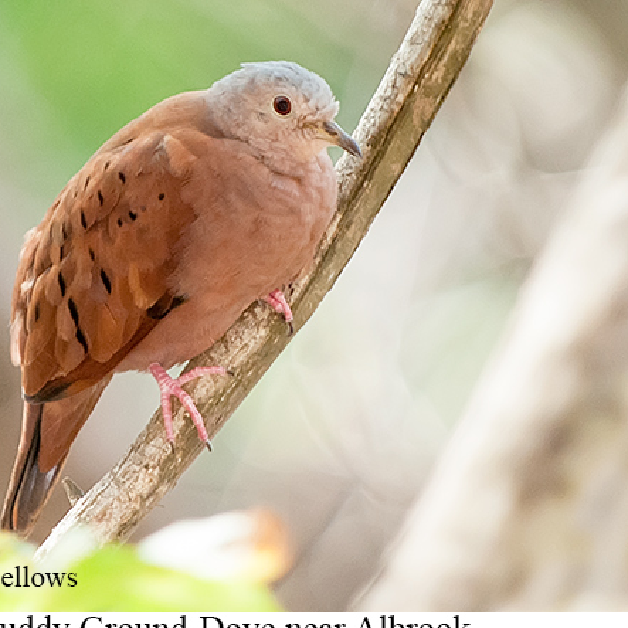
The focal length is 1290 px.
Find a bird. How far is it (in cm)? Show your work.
Location: (166, 253)
Edges: (0, 525), (315, 74)
Apparent size = √((315 − 0)² + (525 − 74)²) = 550 px
Physical size ≈ 15.0 cm
Distance from the camera = focal length × physical size / apparent size = 1290 × 15.0 / 550 = 35.2 cm
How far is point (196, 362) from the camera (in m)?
0.366
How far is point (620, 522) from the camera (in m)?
0.363
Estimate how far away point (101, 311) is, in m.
0.355
